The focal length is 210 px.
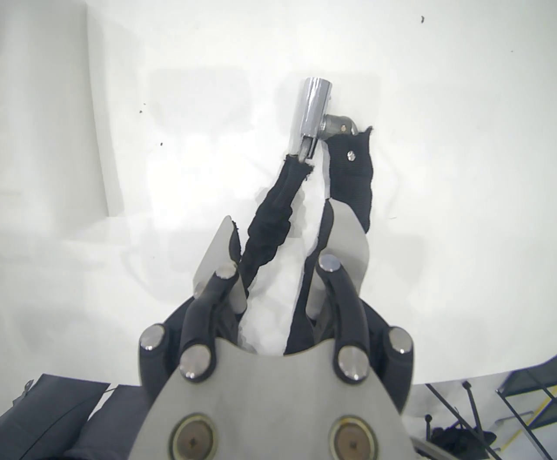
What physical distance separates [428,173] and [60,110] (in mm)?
265

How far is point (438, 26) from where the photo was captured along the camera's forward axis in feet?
0.42

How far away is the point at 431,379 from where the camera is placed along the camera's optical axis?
0.26 m

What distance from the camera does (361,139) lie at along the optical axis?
14.5cm

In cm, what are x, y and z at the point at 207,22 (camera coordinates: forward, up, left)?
(12.7, 13.0, 4.6)

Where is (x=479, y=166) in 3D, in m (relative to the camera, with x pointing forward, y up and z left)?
(0.163, 0.046, -0.166)

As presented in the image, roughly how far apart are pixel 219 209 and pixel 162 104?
0.09 m

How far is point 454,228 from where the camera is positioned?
183 mm

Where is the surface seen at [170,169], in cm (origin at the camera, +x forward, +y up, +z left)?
(15.9, 4.1, 8.3)

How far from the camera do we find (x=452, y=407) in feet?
5.25

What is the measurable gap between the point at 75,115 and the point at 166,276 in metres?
0.14

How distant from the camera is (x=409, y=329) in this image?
22.4cm

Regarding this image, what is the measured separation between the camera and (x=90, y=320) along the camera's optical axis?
0.693 feet

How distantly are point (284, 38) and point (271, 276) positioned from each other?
0.603 feet

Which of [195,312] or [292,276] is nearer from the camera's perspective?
[195,312]

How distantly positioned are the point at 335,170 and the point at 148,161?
0.14m

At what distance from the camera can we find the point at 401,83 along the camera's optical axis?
142 millimetres

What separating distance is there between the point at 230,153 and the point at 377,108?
4.43 inches

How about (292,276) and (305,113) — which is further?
(292,276)

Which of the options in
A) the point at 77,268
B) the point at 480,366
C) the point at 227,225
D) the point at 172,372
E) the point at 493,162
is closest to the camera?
the point at 172,372

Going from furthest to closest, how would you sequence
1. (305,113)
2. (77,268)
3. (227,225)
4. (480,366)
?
(480,366) → (77,268) → (305,113) → (227,225)

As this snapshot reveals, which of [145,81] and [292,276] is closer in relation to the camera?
[145,81]

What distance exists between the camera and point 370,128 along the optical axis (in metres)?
0.15
